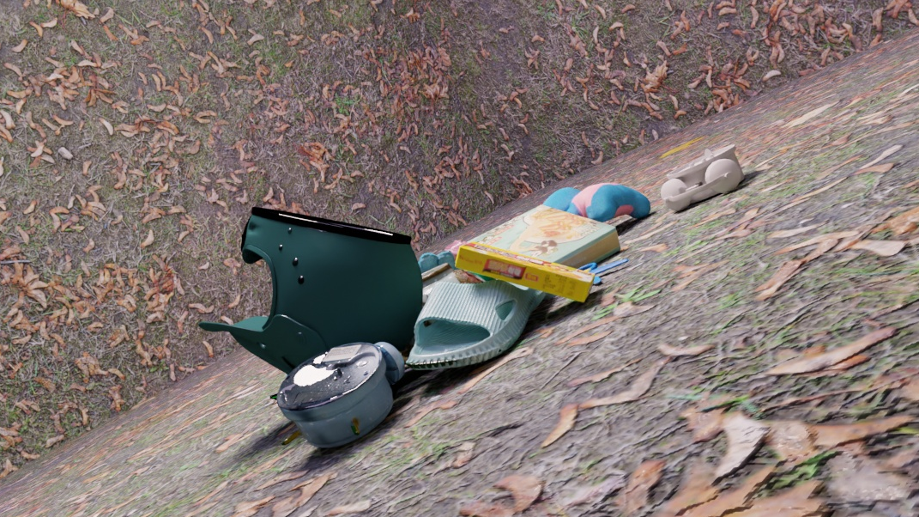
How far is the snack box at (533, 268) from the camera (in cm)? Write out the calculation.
Edges: (457, 251), (590, 288)
Actual size ≈ 15.8 cm
Size in pixels = √((590 − 457)² + (288 − 251)²) = 138 px
Focal length ≈ 790 px
Depth = focal length × actual size / size in pixels = 790 × 15.8 / 138 = 90.4 cm
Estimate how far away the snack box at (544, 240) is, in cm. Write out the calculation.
Edges: (470, 240), (619, 250)
Actual size ≈ 21.9 cm
Size in pixels = √((619 − 470)² + (250 − 240)²) = 149 px
Depth = focal length × actual size / size in pixels = 790 × 21.9 / 149 = 116.1 cm
